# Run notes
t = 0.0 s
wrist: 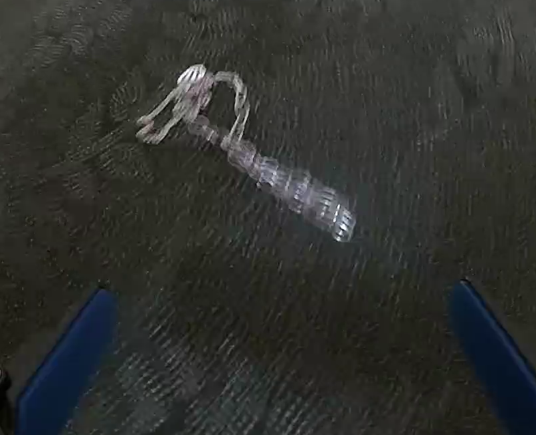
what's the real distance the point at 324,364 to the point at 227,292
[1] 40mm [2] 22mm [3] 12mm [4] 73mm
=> [1] 40mm
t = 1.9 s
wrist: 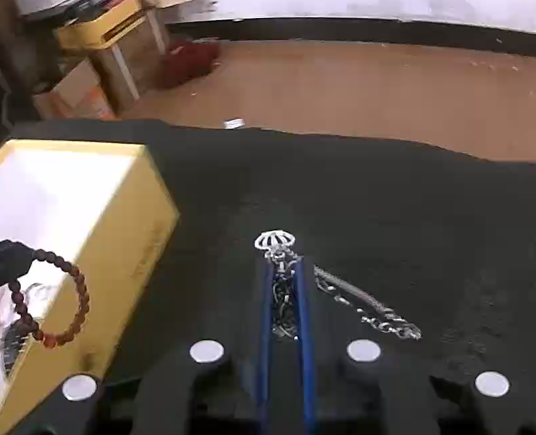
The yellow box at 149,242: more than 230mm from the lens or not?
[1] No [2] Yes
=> [2] Yes
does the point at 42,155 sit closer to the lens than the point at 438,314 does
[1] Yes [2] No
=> [2] No
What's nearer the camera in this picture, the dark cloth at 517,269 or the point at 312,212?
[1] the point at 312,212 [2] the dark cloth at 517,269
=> [2] the dark cloth at 517,269
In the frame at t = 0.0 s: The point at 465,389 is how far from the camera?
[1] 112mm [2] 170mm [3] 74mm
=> [1] 112mm
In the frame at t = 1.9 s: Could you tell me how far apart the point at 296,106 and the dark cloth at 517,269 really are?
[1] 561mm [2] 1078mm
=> [2] 1078mm
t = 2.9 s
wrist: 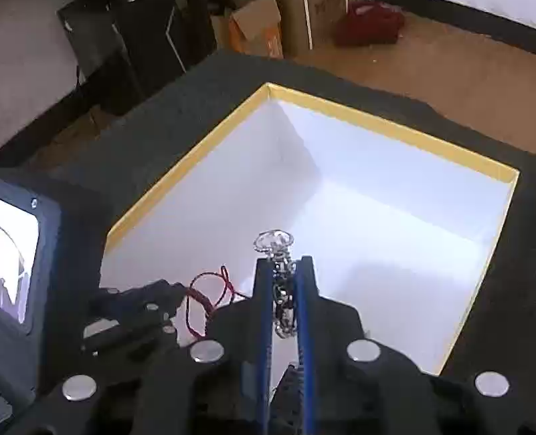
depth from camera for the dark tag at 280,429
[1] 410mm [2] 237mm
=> [2] 237mm
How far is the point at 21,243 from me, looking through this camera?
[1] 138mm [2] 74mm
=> [1] 138mm
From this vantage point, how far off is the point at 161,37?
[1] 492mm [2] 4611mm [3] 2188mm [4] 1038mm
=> [4] 1038mm
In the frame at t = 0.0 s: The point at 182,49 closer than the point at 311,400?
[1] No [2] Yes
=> [1] No
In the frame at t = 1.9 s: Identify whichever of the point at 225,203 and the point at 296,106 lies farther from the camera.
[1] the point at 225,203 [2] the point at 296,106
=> [2] the point at 296,106
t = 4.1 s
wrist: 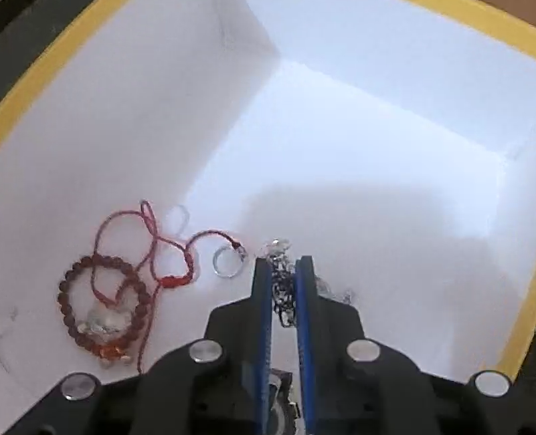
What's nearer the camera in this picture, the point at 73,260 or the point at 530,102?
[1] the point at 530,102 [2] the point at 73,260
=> [1] the point at 530,102
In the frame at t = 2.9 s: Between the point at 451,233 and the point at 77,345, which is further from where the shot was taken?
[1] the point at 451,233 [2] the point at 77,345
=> [1] the point at 451,233
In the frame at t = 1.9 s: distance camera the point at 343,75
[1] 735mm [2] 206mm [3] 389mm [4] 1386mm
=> [4] 1386mm
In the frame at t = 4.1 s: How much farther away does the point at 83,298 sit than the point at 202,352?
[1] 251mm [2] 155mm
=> [2] 155mm
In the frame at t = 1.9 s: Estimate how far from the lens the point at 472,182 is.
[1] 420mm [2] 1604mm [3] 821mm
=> [1] 420mm
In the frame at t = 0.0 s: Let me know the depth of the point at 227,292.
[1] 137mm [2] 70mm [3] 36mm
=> [1] 137mm
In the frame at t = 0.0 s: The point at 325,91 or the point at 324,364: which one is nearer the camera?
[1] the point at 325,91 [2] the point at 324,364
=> [2] the point at 324,364
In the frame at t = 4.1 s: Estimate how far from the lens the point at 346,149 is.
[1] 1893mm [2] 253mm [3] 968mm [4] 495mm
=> [2] 253mm
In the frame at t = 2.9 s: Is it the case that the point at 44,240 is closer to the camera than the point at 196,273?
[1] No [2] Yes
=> [2] Yes
